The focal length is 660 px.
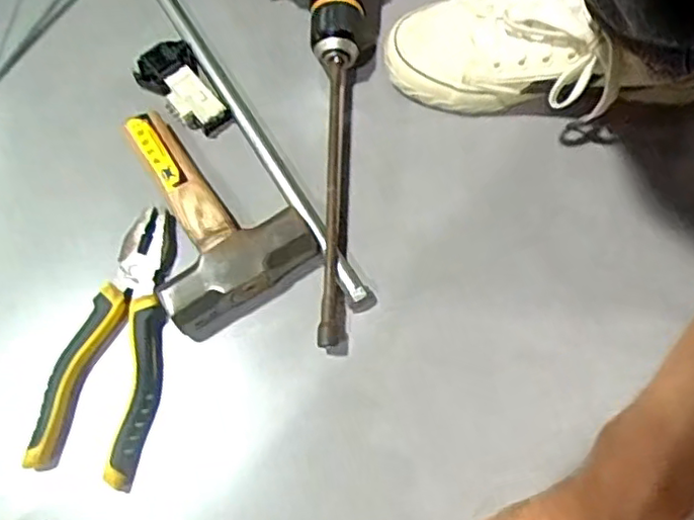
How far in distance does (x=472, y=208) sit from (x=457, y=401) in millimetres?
149

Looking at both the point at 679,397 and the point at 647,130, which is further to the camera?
the point at 647,130

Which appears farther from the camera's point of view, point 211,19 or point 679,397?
point 211,19

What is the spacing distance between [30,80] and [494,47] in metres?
0.372

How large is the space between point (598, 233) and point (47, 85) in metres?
0.453

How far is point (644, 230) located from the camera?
50.1 cm

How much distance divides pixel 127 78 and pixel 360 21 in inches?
7.57

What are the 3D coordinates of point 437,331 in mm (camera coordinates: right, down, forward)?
(66, 52, 478)

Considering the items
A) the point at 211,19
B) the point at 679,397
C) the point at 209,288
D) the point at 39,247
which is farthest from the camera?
the point at 211,19

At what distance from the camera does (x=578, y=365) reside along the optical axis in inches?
18.18

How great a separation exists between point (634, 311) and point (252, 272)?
273 mm

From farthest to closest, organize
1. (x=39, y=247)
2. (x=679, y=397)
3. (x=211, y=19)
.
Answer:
1. (x=211, y=19)
2. (x=39, y=247)
3. (x=679, y=397)

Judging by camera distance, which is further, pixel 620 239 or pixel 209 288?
pixel 620 239

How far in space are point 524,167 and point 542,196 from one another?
28 mm

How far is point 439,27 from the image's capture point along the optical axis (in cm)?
51.0

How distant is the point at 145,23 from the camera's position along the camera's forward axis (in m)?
0.541

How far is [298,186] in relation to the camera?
0.498 metres

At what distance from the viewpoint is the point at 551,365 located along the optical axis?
18.27 inches

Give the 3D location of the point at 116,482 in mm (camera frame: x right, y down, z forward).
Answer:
(-149, 143, 426)

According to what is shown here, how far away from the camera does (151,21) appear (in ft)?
1.773

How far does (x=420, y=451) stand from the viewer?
444 millimetres

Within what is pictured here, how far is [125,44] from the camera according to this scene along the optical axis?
541mm

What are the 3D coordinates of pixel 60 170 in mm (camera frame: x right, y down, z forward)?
(-224, -70, 515)
